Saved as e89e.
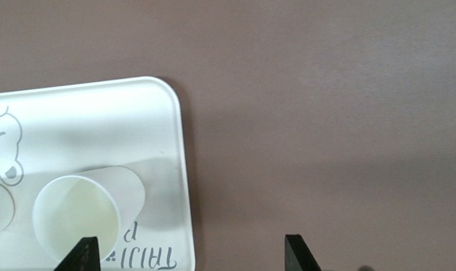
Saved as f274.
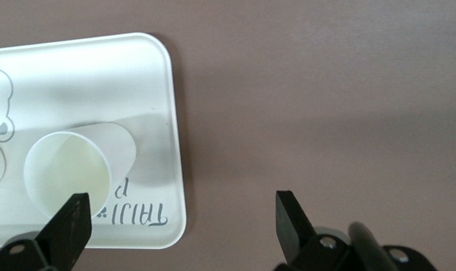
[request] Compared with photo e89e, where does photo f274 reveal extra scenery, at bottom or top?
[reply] Bottom
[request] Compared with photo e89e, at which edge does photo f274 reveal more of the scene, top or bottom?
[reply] Bottom
